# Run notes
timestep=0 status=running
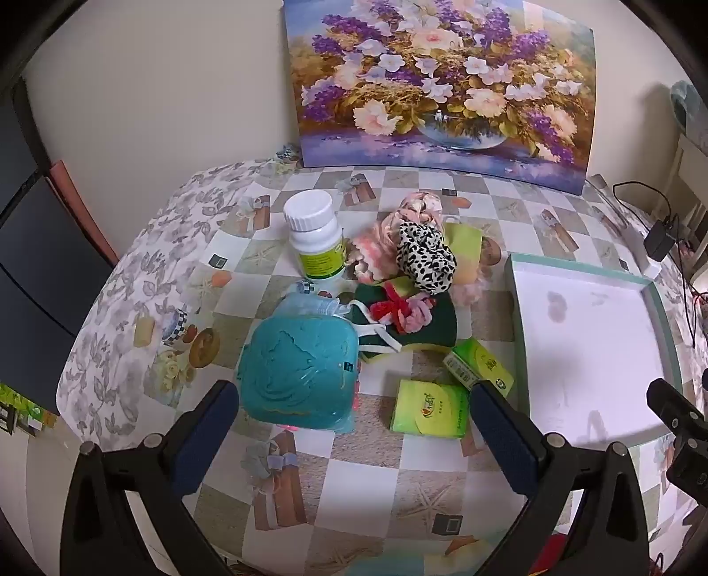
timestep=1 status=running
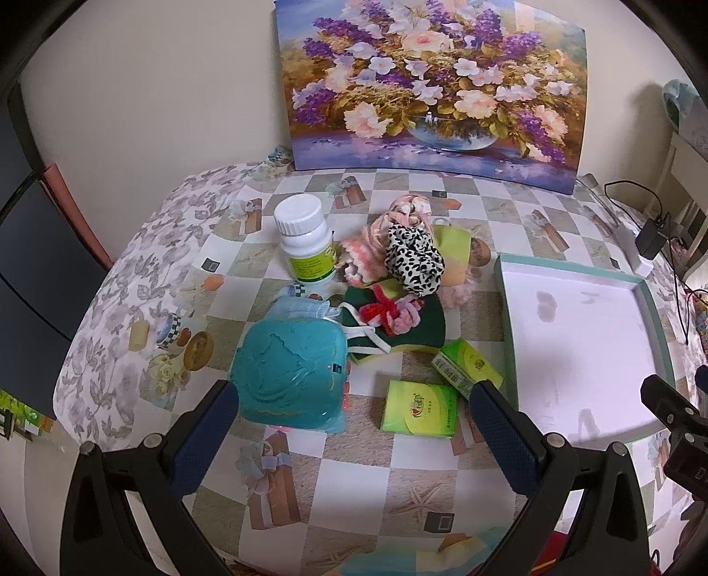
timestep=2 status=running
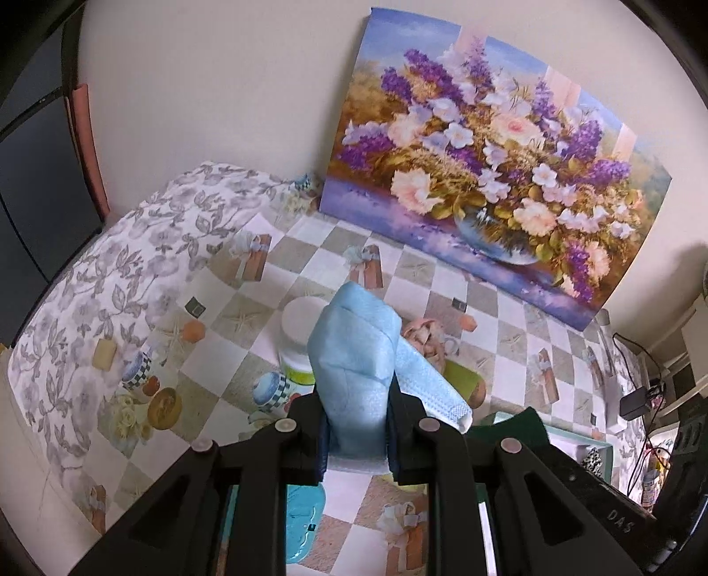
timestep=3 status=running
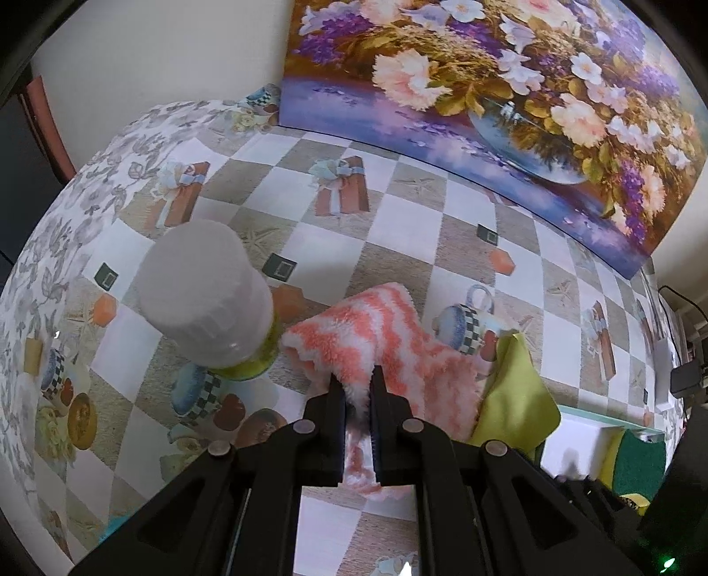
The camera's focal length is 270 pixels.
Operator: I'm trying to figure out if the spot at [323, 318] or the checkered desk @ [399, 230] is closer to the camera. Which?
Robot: The spot at [323, 318]
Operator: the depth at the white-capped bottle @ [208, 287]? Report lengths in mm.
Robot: Roughly 88 millimeters
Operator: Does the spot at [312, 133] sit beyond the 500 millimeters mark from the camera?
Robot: No
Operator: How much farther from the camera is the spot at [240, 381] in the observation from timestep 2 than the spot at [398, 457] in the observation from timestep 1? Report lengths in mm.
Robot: 69 millimeters
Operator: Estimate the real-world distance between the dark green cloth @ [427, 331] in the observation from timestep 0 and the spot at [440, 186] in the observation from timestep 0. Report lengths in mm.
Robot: Roughly 296 millimeters
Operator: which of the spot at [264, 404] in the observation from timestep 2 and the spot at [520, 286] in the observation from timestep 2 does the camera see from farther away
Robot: The spot at [520, 286] in the observation from timestep 2
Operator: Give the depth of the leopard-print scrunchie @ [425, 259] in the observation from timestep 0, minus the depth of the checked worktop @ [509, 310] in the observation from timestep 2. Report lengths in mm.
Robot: -184 millimeters
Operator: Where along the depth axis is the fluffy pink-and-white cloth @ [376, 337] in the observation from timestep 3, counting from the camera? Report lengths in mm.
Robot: Roughly 122 millimeters
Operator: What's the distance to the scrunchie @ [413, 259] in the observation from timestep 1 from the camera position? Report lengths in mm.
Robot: Roughly 232 millimeters
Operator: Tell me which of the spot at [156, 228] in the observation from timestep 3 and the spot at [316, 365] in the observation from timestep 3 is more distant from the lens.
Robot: The spot at [156, 228] in the observation from timestep 3
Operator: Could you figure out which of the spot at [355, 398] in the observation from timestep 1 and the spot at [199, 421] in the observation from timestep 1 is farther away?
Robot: The spot at [355, 398] in the observation from timestep 1
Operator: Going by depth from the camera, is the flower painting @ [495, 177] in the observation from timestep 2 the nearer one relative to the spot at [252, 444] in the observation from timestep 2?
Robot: No
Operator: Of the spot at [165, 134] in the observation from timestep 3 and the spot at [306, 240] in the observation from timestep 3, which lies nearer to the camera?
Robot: The spot at [306, 240] in the observation from timestep 3
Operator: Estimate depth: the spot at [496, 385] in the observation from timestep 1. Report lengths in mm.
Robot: Roughly 211 millimeters
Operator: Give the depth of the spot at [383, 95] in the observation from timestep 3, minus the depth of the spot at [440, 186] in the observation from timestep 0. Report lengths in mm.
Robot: -176 millimeters
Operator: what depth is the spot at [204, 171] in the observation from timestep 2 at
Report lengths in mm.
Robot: Roughly 528 millimeters
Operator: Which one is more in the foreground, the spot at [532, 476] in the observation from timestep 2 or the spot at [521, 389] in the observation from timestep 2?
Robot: The spot at [532, 476] in the observation from timestep 2
